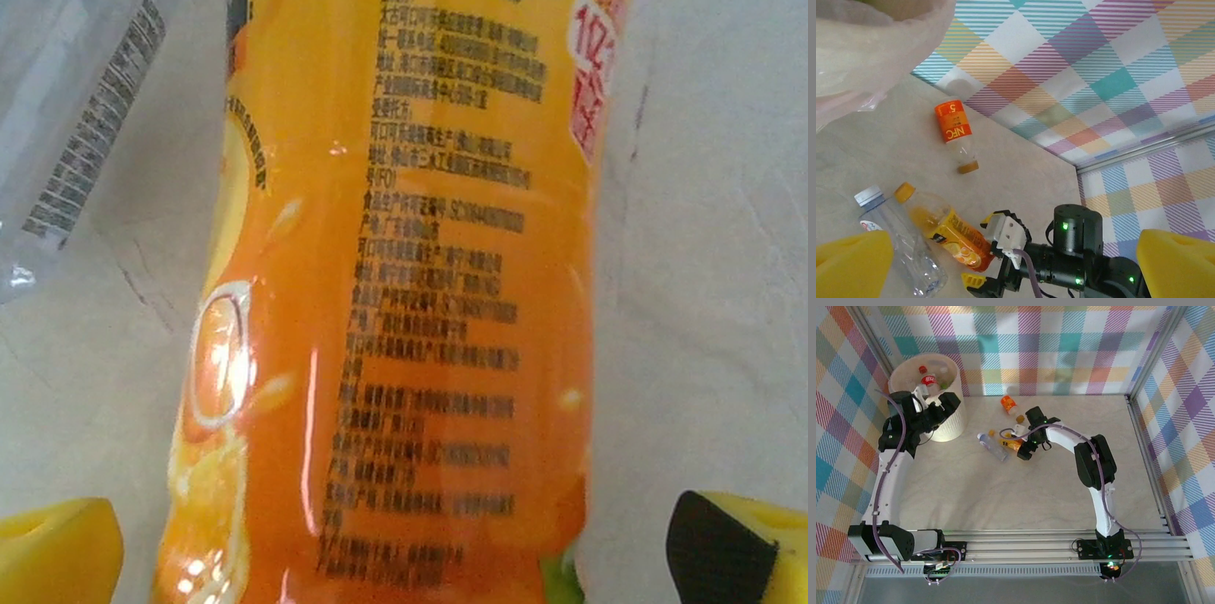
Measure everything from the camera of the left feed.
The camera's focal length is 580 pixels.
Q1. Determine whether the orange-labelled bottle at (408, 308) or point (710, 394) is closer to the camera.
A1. the orange-labelled bottle at (408, 308)

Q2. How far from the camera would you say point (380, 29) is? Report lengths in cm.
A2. 6.2 centimetres

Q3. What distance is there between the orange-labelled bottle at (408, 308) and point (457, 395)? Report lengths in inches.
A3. 0.4 inches

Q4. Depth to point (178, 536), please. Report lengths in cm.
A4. 6.6 centimetres

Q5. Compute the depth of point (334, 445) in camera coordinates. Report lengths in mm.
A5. 59 millimetres

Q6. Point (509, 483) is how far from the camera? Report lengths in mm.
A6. 62 millimetres

